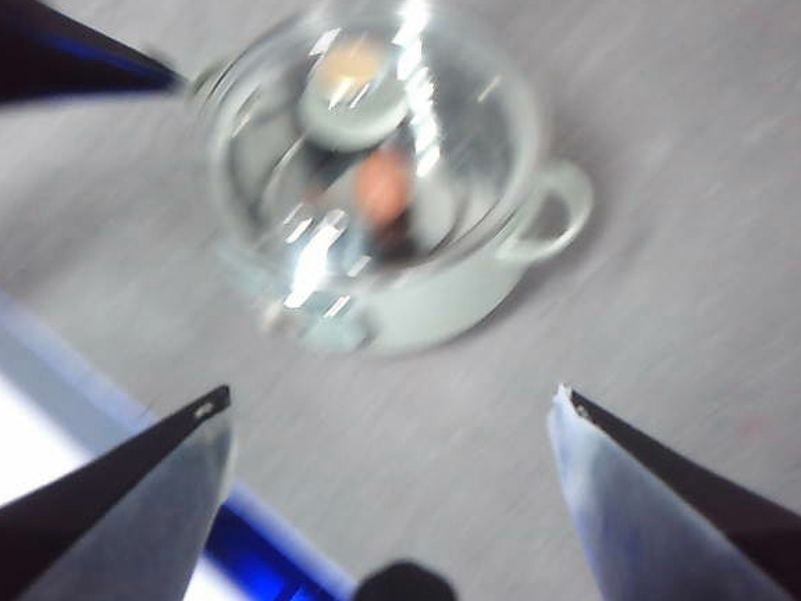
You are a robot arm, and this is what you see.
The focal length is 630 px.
**TCP to the lid, side/vertical/depth components?**
9 mm left, 18 mm up, 276 mm forward.

